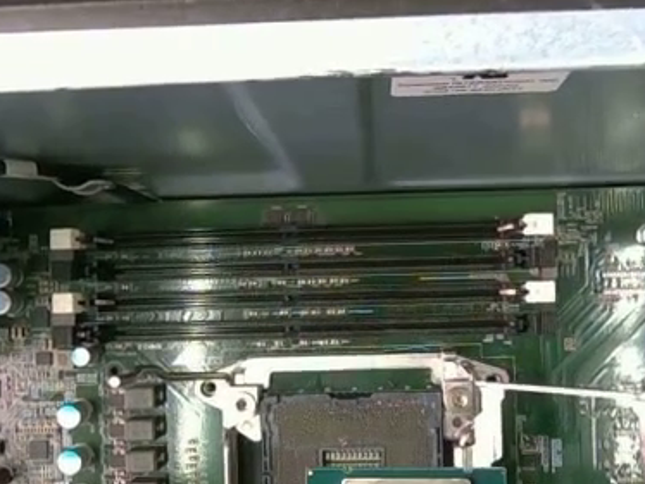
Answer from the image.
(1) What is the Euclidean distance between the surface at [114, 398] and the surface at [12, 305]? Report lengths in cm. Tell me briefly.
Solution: roughly 4.7 cm
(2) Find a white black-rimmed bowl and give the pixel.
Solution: This image doesn't seem to have a white black-rimmed bowl in it.
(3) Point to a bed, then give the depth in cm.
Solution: I can't answer that: there isn't a bed in the photo.
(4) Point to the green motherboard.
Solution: [618, 459]
